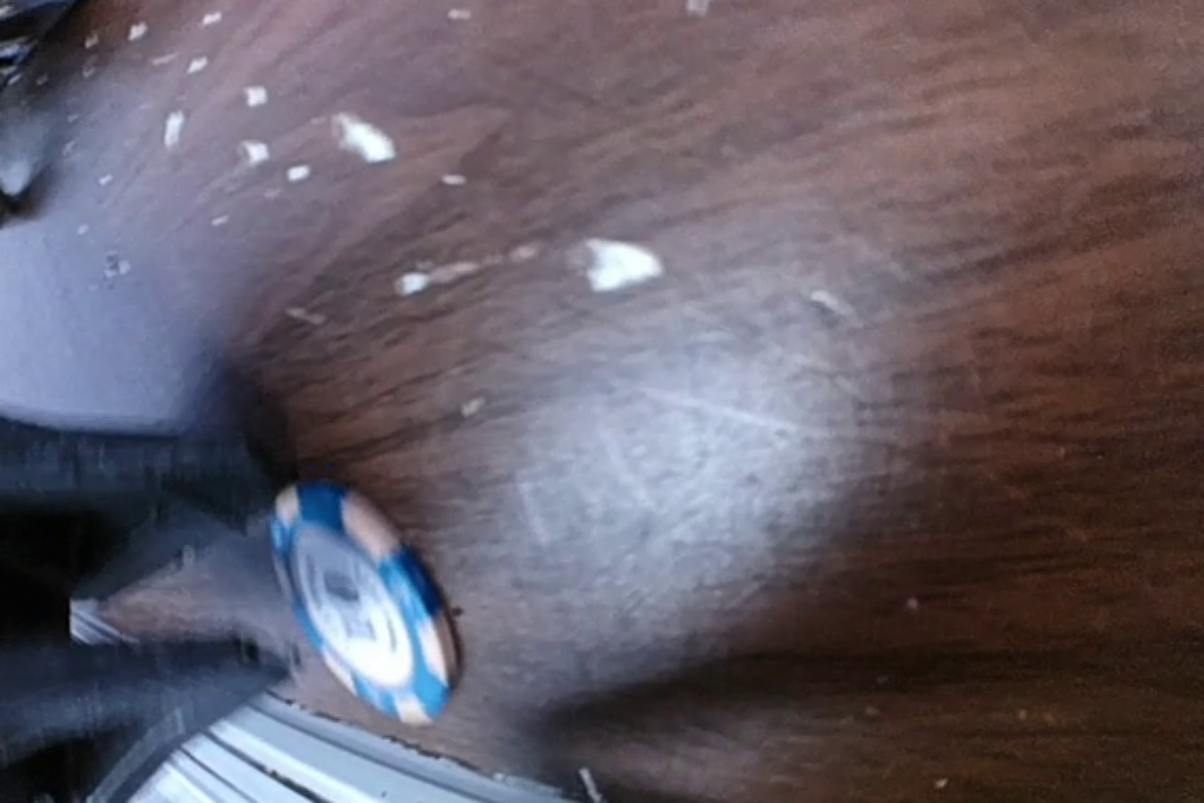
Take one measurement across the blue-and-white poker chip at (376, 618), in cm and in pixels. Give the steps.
Physical size ≈ 4.1 cm
Edge pixels: (289, 487), (438, 711)
Size in pixels = √((438 - 289)² + (711 - 487)²) = 269 px
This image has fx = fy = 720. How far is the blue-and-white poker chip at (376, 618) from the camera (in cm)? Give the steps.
Distance = focal length × physical size / size in pixels = 720 × 4.1 / 269 = 11.0 cm
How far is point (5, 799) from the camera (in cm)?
9.2
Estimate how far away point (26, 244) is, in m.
0.16
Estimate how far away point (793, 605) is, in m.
0.06
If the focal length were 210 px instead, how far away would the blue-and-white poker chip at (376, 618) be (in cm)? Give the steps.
Distance = focal length × physical size / size in pixels = 210 × 4.1 / 269 = 3.2 cm
